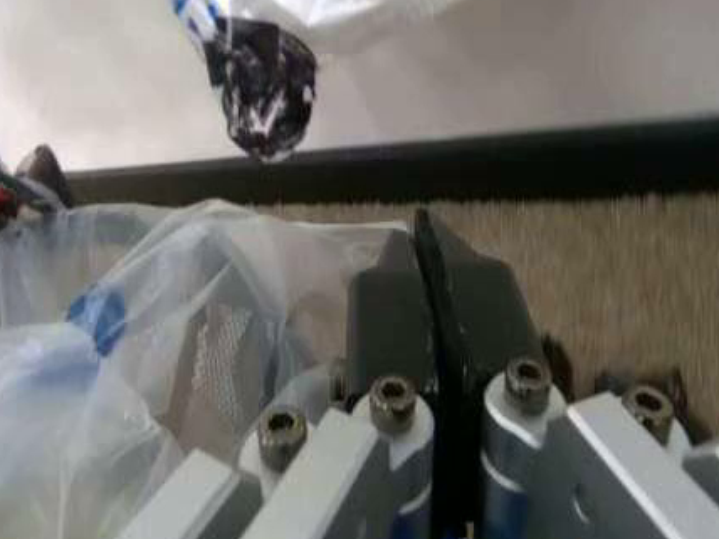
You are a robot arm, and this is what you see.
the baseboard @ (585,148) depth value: 384 millimetres
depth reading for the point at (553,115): 384 millimetres
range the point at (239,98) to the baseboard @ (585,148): 241 millimetres
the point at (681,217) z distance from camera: 374 millimetres
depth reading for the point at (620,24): 325 millimetres
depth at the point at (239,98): 305 millimetres
